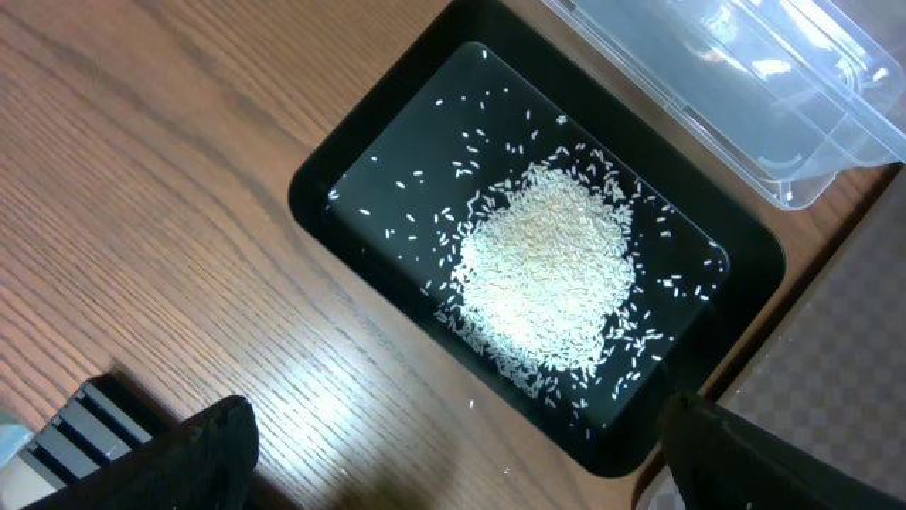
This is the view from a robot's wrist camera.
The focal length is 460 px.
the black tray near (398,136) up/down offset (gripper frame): up: 0.7 cm
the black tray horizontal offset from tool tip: left: 4.0 cm
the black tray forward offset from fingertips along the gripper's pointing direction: 24.9 cm
